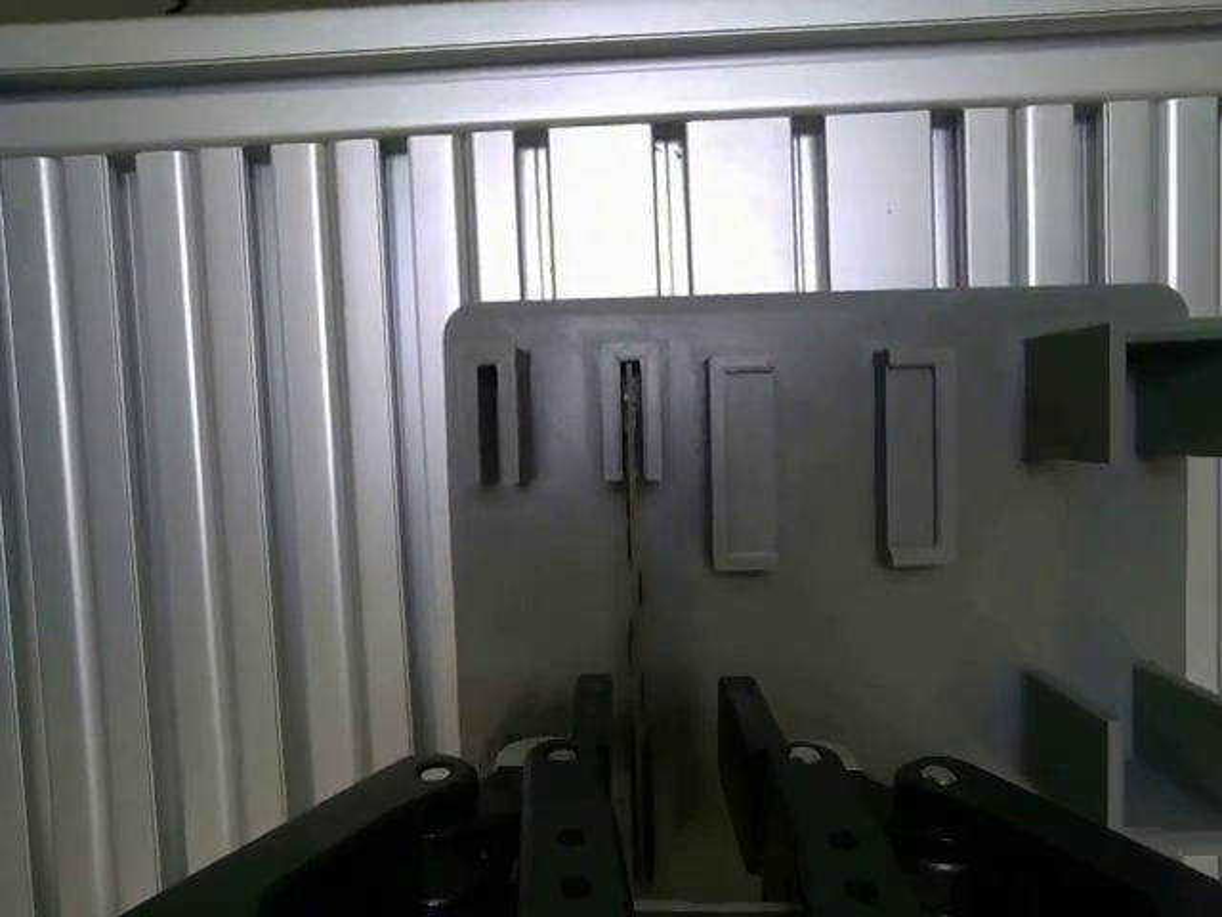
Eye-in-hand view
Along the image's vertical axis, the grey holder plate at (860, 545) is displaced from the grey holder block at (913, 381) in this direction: down.
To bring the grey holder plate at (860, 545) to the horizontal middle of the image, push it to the left.
